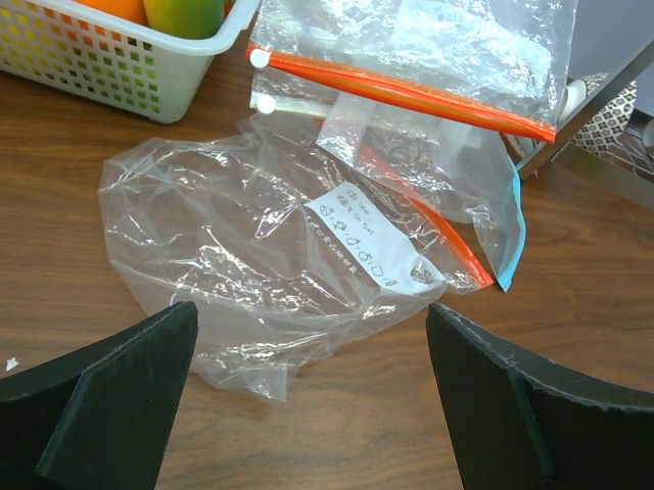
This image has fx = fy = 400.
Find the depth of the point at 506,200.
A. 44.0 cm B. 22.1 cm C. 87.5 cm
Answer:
A
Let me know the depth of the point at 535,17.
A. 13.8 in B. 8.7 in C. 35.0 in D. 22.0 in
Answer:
A
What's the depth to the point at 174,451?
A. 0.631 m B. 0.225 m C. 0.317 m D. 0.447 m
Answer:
B
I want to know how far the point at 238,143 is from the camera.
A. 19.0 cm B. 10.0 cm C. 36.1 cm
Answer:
C
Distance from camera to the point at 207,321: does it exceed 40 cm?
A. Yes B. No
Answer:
B
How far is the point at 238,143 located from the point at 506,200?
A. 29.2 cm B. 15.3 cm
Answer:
A
